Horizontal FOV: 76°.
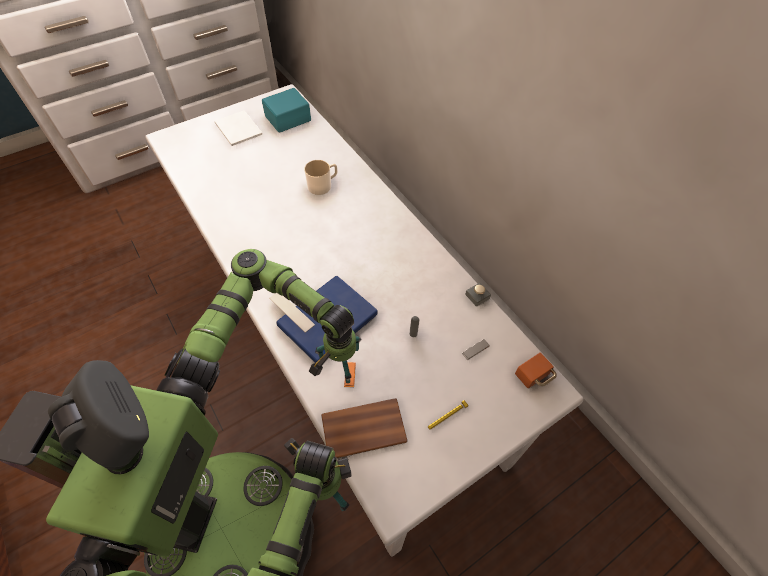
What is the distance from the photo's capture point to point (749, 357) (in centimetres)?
140.5

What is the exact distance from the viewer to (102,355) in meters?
2.31

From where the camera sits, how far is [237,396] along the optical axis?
2204mm

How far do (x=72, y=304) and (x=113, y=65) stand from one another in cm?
120.8

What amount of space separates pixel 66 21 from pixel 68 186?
1038 mm

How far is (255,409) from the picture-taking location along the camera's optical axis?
217.1cm

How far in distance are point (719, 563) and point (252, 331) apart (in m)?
2.14

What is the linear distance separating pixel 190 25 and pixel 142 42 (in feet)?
0.83

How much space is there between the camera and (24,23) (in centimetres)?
214.2

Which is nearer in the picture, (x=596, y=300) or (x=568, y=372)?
(x=596, y=300)

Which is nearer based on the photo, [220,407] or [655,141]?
[655,141]

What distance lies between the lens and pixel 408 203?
277.0 cm

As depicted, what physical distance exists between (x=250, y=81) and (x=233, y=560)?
2540 millimetres

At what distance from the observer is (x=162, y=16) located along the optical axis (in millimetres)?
2452

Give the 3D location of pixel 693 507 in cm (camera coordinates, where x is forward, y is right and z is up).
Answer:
(188.5, 118.2, -83.8)

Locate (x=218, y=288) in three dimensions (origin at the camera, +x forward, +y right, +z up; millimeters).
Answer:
(2533, -849, -3)

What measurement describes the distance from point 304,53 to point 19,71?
151.0 cm

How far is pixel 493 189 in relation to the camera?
6.782 feet

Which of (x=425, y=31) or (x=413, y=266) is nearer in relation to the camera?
(x=413, y=266)

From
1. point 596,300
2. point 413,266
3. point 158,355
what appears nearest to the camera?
point 413,266

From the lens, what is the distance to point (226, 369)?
2278 mm

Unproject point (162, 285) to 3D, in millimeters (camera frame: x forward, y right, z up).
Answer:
(2538, -1139, 13)

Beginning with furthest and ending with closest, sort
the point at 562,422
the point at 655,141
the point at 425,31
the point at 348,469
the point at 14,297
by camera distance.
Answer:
the point at 14,297 > the point at 562,422 > the point at 425,31 > the point at 655,141 > the point at 348,469
